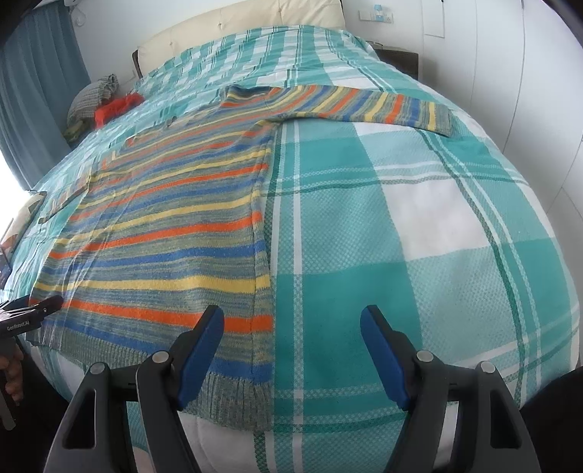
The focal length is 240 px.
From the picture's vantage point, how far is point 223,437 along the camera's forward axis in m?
0.103

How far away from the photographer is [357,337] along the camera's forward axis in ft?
0.403

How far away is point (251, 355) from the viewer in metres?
0.122

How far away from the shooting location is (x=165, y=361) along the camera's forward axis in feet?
0.210

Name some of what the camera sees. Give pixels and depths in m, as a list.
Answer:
- checked bedspread [422,214]: 0.166 m

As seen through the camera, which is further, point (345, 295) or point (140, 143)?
point (140, 143)

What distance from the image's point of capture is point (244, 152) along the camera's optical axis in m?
0.265

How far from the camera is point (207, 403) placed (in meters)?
0.107

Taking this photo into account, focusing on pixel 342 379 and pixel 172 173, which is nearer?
pixel 342 379

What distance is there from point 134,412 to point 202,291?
0.110m

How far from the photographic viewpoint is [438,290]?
0.419 ft

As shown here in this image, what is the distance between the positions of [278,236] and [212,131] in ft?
0.835

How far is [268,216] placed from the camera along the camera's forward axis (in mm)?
191

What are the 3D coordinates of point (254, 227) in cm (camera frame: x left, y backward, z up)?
(2.8, -18.0, 0.7)

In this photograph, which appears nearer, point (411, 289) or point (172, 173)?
point (411, 289)

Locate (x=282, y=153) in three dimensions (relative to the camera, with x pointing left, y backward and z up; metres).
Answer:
(0.010, -0.254, 0.093)

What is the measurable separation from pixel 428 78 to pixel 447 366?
197.0 centimetres

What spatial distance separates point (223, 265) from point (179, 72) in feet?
5.400
